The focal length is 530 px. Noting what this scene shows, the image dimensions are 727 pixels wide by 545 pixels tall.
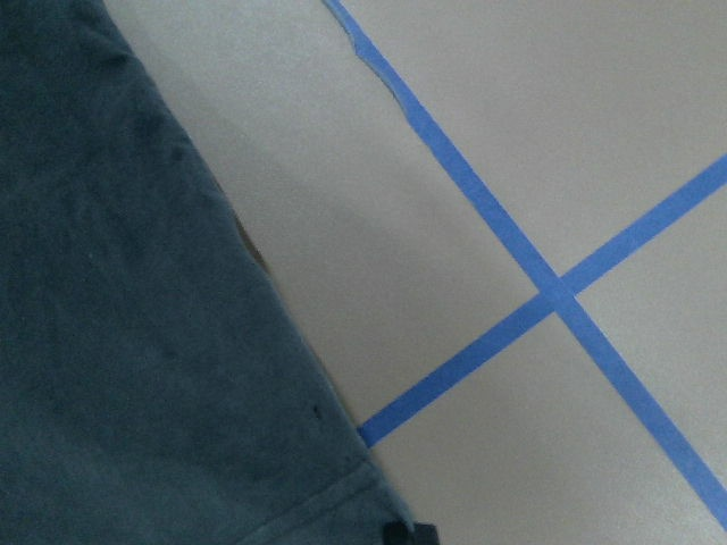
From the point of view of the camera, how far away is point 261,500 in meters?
0.207

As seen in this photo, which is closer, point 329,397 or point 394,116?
point 329,397

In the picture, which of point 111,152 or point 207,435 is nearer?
point 207,435

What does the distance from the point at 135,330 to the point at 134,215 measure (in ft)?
0.166

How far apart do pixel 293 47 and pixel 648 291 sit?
19.3 centimetres

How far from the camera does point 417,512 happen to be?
0.221 metres

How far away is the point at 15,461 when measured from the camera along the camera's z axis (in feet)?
0.725

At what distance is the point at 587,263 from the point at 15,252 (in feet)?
0.826

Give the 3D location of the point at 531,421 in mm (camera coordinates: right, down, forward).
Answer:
(70, 64, 221)

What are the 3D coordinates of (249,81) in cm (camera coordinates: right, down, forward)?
(-5.5, -9.0, 24.8)

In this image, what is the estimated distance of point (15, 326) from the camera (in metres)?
0.230

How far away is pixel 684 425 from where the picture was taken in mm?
216

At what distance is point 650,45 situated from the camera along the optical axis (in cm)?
23.4

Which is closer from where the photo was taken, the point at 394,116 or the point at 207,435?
the point at 207,435

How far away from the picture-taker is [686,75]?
0.759 feet

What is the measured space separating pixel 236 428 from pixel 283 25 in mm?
185

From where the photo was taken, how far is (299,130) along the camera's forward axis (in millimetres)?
243

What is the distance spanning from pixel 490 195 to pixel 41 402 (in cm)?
21.4

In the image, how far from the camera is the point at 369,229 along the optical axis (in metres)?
0.235

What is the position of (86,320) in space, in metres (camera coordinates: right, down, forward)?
(-0.121, 0.022, 0.228)

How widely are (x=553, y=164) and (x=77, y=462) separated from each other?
0.241m
